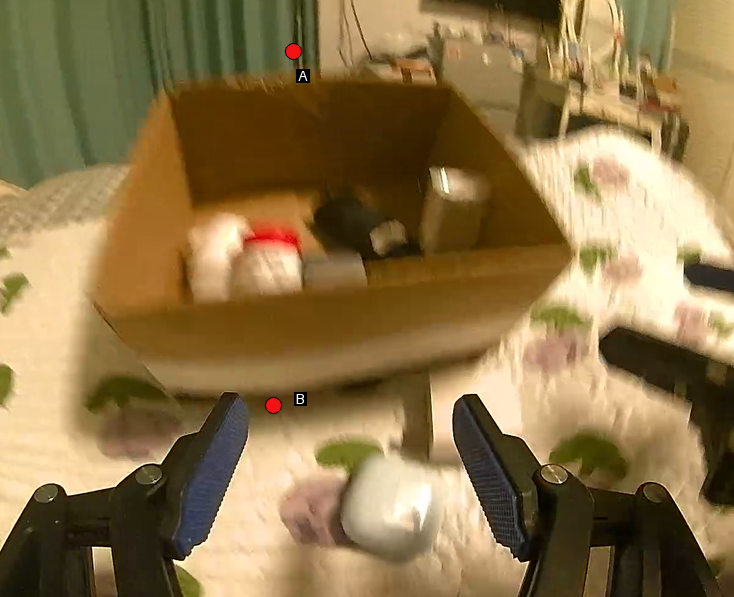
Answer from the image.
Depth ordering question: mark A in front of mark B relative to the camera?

No

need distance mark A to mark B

About 204.2cm

